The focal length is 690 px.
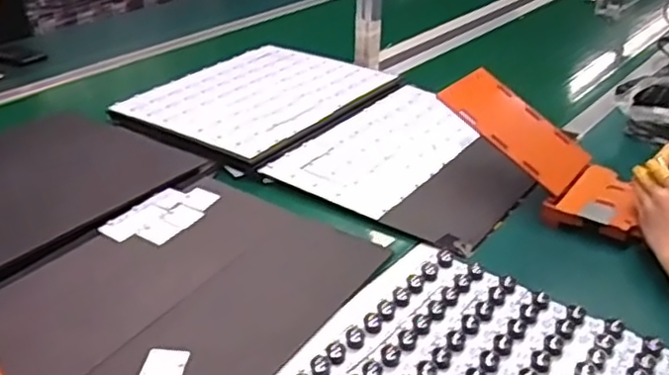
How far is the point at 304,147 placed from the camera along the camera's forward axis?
1.144 metres

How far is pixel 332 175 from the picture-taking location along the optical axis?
1.098 metres

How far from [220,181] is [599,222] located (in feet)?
1.810

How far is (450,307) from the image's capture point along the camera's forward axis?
2.703 feet

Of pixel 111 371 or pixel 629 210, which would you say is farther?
pixel 629 210

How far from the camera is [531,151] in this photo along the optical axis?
101.1cm

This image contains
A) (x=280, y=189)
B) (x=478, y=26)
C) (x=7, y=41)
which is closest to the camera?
(x=280, y=189)

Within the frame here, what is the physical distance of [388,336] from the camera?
77.4cm

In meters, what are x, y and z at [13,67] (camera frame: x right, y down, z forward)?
(-0.699, -0.260, 1.498)

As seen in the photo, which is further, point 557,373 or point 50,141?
point 50,141

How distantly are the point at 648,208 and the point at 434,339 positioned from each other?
0.354 metres

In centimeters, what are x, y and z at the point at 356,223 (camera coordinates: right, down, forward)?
(3.2, 5.2, 99.8)

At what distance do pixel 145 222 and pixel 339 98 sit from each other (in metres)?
0.472

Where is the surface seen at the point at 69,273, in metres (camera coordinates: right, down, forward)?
(-0.346, 0.113, 0.892)

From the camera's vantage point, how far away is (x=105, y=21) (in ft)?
8.442

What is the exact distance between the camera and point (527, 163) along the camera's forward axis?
1001mm

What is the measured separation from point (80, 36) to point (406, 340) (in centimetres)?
209.4

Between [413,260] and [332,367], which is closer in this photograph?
[332,367]

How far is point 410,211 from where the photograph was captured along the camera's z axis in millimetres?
1026

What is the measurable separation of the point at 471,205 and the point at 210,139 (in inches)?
17.16

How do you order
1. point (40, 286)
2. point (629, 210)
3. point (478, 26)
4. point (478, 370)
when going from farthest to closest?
1. point (478, 26)
2. point (629, 210)
3. point (40, 286)
4. point (478, 370)

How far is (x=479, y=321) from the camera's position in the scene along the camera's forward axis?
79.2 cm

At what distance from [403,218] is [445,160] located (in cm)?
16.0
